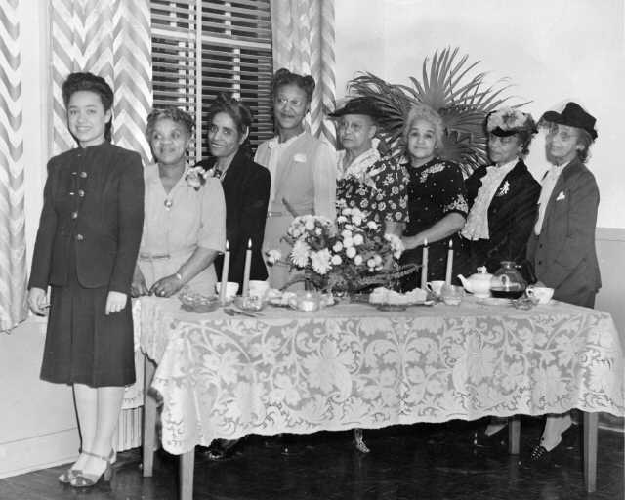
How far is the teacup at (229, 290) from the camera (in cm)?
387.6
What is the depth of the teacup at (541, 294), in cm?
410.2
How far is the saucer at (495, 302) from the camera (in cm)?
403.9
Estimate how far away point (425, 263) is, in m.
4.105
